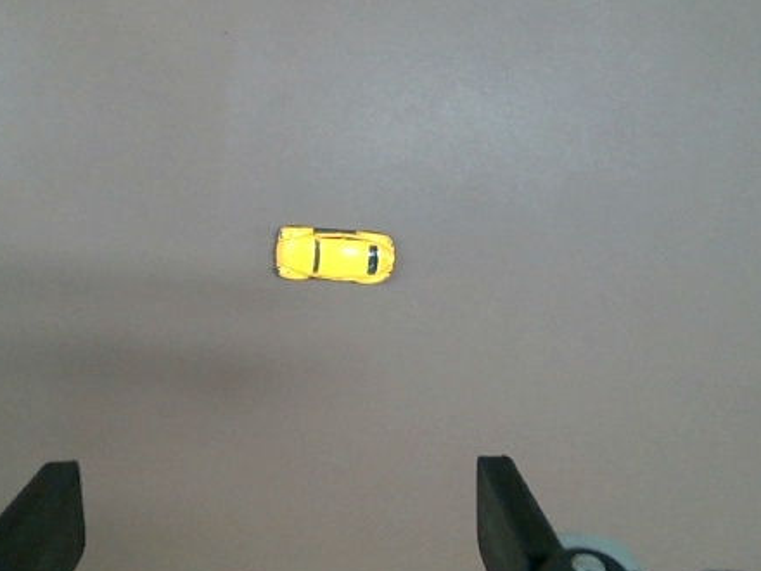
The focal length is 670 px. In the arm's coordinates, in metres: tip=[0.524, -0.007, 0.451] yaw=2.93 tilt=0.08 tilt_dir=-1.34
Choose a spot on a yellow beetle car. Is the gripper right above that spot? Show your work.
Yellow beetle car: at (308, 251)
Going straight down, the gripper lands at: (324, 270)
Error right in the image ≈ -0.014 m
Error up in the image ≈ 0.016 m
Image right, in the arm's axes = (cos(yaw), sin(yaw)) = (cos(2.93), sin(2.93)) = (-0.978, 0.210)
Image up, in the arm's axes = (-sin(yaw), cos(yaw)) = (-0.210, -0.978)
Move = error right * image right + error up * image up = -0.014 * (-0.978, 0.210) + 0.016 * (-0.210, -0.978) = (0.010, -0.019) m
Goal = tip + move = (0.524, -0.007) + (0.010, -0.019) = (0.534, -0.026) m
Length of the move = sqrt(0.010^2 + (-0.019)^2) = 0.021 m
Lined up (within 0.02 m)? 0.021 >= 0.02, so no
